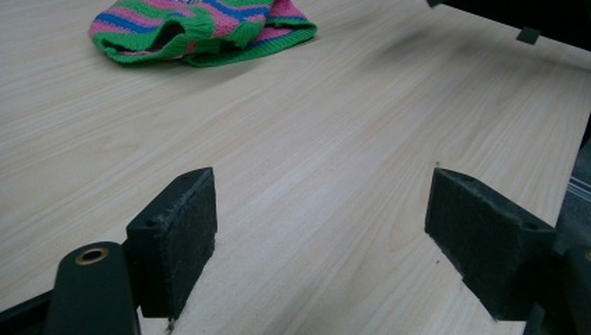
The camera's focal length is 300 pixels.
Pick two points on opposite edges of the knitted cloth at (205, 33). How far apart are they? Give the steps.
Real size ≈ 21.5 cm
Opposite edges: (89, 33), (314, 33)
Size in the image = 314 − 89 = 225 px
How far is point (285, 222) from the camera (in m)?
0.175
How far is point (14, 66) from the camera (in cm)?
25.9
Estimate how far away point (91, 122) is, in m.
0.219
